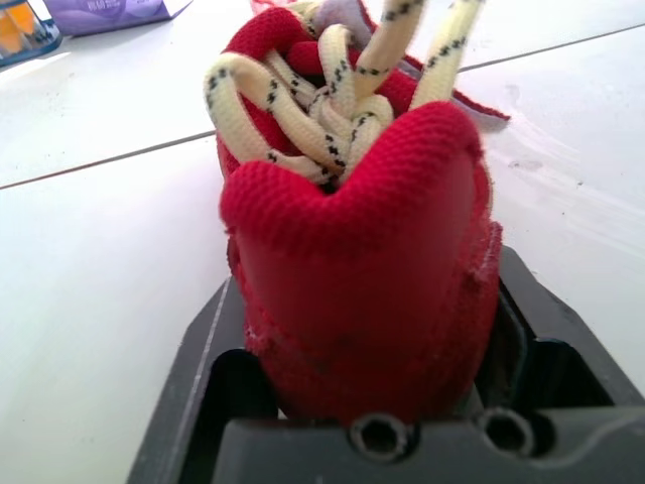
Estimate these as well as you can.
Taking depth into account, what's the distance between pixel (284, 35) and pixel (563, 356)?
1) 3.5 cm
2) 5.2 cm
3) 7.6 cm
3) 7.6 cm
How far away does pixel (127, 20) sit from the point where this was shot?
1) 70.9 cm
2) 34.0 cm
2) 34.0 cm
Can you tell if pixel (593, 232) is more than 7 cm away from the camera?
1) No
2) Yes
2) Yes
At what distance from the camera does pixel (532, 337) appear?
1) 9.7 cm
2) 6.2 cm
2) 6.2 cm
